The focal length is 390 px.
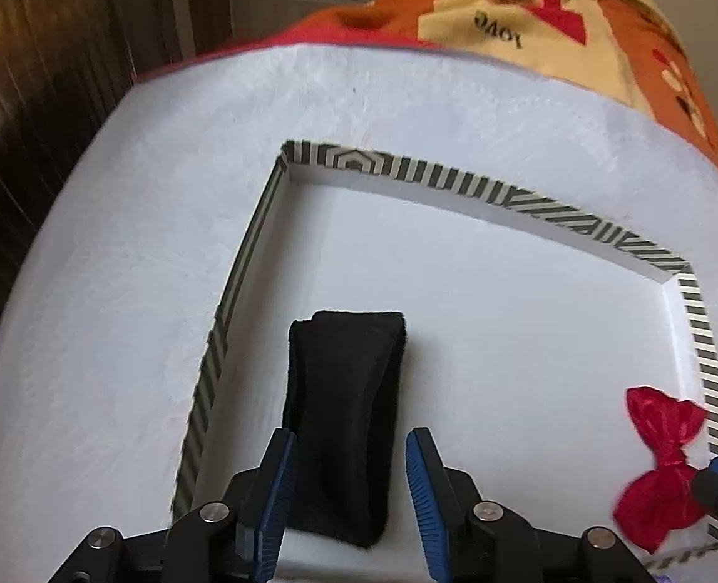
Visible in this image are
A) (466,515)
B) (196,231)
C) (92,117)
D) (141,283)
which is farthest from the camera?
(92,117)

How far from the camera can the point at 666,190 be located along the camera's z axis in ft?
0.904

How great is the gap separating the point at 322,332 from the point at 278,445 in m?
0.075

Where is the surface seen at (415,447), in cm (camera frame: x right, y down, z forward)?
(1.7, 4.5, 10.4)

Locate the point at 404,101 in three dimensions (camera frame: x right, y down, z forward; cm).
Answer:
(3.4, -14.4, 26.4)

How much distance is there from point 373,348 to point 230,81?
0.804 feet

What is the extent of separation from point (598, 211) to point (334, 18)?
26.9cm

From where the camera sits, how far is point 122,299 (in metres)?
0.193

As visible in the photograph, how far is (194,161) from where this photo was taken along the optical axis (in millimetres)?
246

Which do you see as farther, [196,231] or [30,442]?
[196,231]

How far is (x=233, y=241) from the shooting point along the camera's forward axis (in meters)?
0.222

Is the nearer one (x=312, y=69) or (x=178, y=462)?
(x=178, y=462)

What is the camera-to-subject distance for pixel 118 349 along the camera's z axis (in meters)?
0.179

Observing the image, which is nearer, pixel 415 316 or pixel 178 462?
pixel 178 462

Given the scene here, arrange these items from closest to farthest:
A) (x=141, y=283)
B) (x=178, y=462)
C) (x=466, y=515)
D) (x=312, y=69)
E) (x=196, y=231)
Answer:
(x=466, y=515), (x=178, y=462), (x=141, y=283), (x=196, y=231), (x=312, y=69)

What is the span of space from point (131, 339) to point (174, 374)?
0.035 metres

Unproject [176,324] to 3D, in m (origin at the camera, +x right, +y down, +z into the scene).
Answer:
(-0.099, 0.016, 0.192)

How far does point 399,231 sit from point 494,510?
0.190 meters

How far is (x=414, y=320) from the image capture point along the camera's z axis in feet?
0.690

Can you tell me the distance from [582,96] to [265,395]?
0.356 metres

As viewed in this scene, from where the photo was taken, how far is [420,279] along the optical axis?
0.737ft

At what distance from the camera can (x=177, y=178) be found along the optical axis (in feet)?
0.785

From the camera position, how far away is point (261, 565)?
6.1 cm
